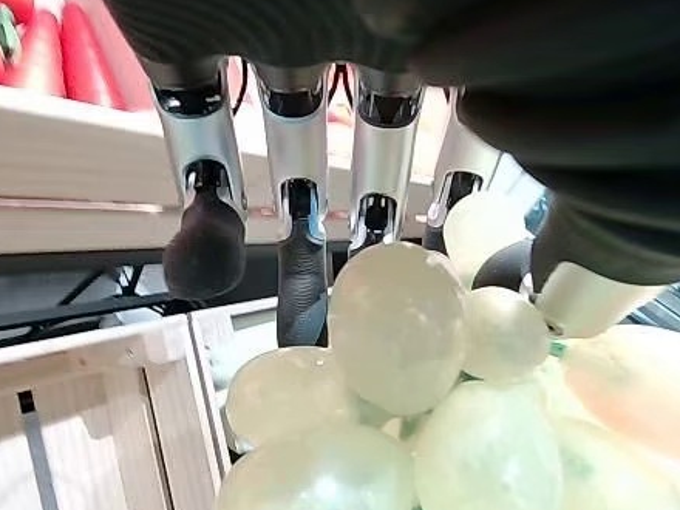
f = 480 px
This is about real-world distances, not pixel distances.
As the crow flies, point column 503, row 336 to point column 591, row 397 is 1 inch.
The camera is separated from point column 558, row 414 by 4 inches.
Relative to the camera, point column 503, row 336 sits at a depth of 3 inches.
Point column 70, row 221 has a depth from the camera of 12 inches.
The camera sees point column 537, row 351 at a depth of 3 inches.
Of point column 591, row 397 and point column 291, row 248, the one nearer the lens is point column 591, row 397.
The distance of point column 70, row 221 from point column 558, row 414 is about 12 inches.
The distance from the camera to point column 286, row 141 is 5 inches.
